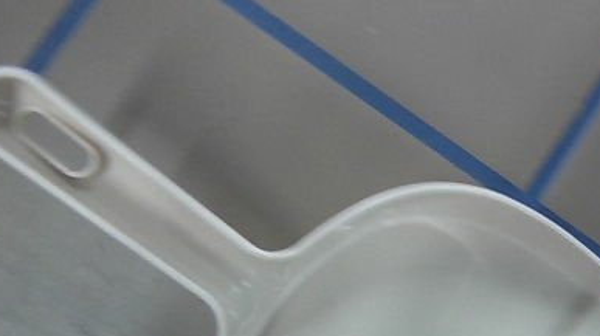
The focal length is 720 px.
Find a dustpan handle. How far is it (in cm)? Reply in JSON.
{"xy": [13, 113], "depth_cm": 33.1}
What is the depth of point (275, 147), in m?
0.354
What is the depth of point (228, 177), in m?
0.350
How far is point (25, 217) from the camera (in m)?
0.331
